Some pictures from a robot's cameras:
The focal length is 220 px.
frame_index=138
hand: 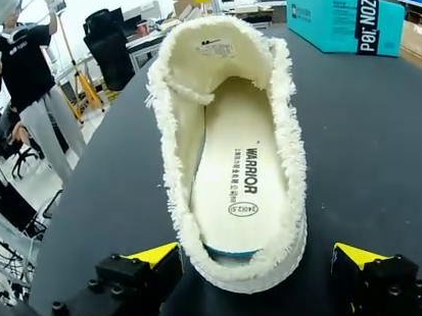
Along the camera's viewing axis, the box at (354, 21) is 31.2 cm out.
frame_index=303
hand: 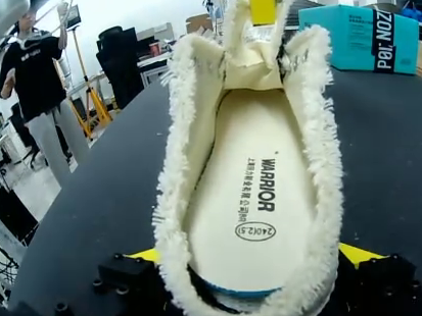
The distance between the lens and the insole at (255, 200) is 9.5 cm.
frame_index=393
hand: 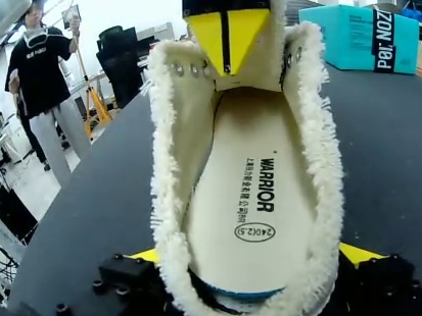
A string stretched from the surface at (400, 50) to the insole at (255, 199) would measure 50.8 cm.
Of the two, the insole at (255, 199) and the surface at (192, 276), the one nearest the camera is the surface at (192, 276).
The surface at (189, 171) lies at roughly 10.5 cm from the camera.
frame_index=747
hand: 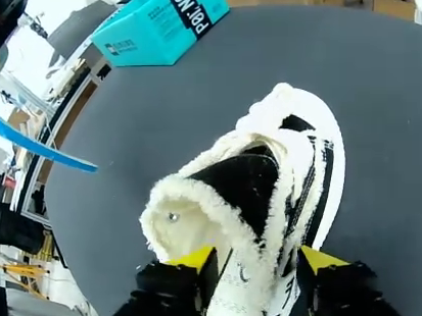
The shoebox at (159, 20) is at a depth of 34.4 cm.
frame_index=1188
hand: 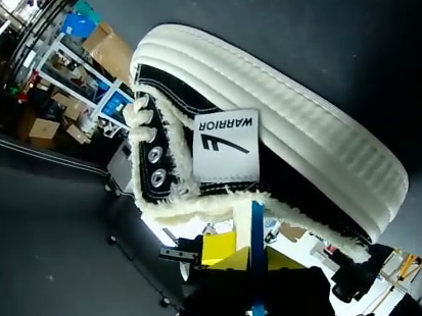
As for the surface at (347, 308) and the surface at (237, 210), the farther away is the surface at (347, 308).
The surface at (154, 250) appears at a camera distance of 345.8 cm.
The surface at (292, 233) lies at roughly 171.6 cm from the camera.
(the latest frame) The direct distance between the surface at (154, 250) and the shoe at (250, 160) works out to 386.3 cm.
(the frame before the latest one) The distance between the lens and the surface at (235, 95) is 28.8 cm.
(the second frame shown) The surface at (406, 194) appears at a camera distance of 10.5 cm.
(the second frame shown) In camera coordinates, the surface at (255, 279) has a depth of 6.3 cm.
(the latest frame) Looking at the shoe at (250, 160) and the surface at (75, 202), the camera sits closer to the shoe at (250, 160).
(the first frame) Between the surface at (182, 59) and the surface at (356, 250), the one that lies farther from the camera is the surface at (182, 59).
